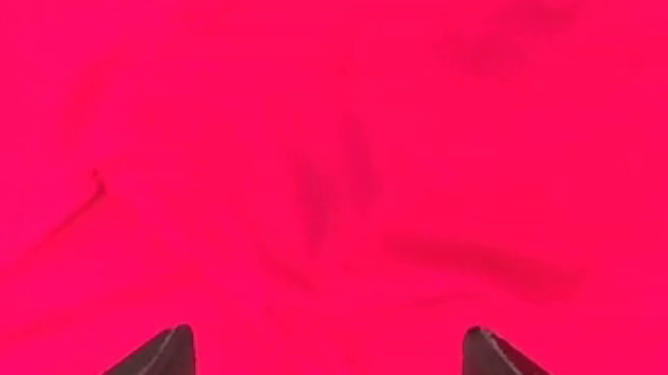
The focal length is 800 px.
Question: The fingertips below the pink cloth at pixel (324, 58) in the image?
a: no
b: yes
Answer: b

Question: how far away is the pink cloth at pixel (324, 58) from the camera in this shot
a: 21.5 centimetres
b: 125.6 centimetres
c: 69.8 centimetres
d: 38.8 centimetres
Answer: a

